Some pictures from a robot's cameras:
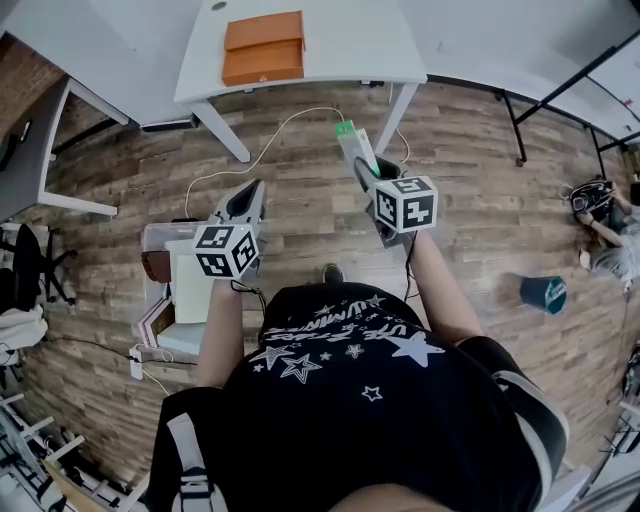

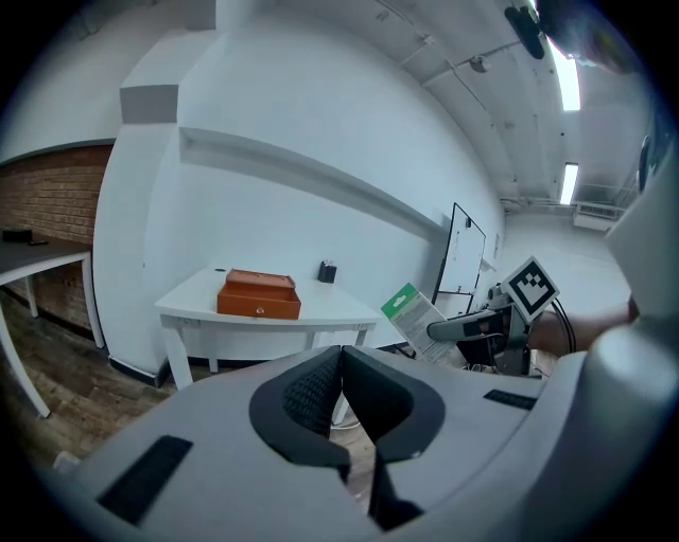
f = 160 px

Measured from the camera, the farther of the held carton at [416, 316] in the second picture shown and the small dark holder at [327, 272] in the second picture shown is the small dark holder.
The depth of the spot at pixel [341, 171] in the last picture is 102.5 centimetres.
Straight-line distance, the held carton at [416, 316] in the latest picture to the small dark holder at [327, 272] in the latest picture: 97.2 centimetres.
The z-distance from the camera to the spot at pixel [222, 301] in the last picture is 41.1 centimetres.
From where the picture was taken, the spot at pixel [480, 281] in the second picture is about 298.3 centimetres away.
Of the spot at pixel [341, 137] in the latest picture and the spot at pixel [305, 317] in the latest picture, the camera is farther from the spot at pixel [341, 137] in the latest picture.
